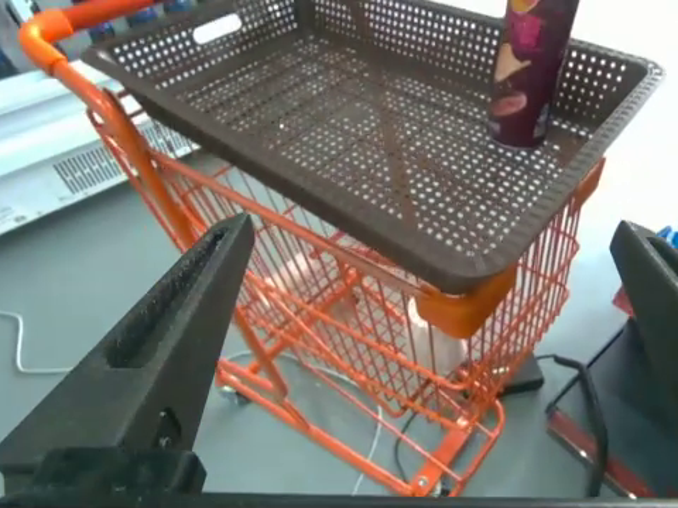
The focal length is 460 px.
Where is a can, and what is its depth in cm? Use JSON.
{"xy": [530, 71], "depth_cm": 41.6}
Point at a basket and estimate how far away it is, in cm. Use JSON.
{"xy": [411, 254], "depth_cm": 31.2}
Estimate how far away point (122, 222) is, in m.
1.498
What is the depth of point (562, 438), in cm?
100.4
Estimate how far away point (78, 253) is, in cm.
142.8
